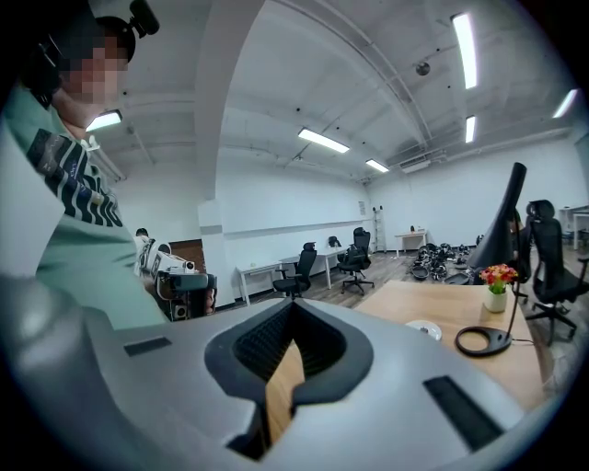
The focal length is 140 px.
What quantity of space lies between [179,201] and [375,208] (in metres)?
6.529

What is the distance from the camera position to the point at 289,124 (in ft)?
7.573

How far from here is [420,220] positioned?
3894 millimetres

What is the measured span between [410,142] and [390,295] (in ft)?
15.635

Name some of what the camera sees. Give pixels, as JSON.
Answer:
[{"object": "flower pot", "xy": [497, 279]}, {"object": "plate", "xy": [433, 333]}]

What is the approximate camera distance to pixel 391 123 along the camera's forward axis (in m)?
2.378

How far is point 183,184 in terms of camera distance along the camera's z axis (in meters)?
2.308

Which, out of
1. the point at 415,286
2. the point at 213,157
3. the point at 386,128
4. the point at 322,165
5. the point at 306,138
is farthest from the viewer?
the point at 322,165

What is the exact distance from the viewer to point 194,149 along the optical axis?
2173mm

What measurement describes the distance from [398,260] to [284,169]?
4243mm

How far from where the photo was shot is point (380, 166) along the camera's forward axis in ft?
10.949

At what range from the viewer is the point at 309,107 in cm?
201.0

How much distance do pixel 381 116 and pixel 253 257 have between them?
167.24 inches

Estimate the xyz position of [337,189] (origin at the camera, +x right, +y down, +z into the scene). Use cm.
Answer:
(145.8, -147.5, 452.8)

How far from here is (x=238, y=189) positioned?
2871 mm

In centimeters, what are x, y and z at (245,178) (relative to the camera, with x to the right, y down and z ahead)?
(-113.6, -126.1, 295.9)

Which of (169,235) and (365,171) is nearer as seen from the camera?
(169,235)

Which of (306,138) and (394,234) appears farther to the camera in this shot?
(394,234)
